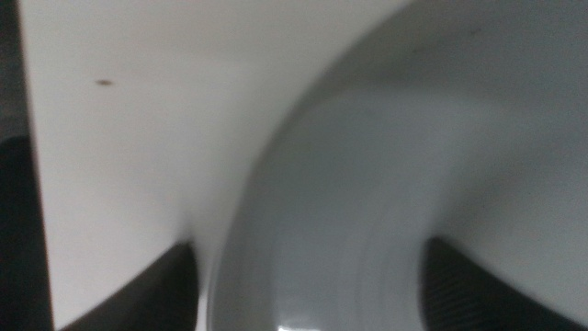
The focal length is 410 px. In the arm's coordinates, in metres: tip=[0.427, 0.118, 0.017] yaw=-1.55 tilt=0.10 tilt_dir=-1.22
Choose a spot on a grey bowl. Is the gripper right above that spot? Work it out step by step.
Grey bowl: pixel (413, 165)
Where the gripper would land: (309, 258)
Gap right in the picture ≈ 0.031 m
Gap up in the picture ≈ 0.026 m
Picture right, in the arm's axes = (cos(yaw), sin(yaw)) = (cos(-1.55), sin(-1.55)) = (0.021, -1.000)
Picture up, in the arm's axes = (-sin(yaw), cos(yaw)) = (1.000, 0.021)
Move = gap right × picture right + gap up × picture up = 0.031 × (0.021, -1.000) + 0.026 × (1.000, 0.021) = (0.027, -0.030) m
Goal = tip + move = (0.427, 0.118) + (0.027, -0.030) = (0.454, 0.088) m
Length of the move = √(0.027² + (-0.030)²) = 0.040 m
Lined up (within 0.02 m)? 0.040 ≥ 0.02, so no
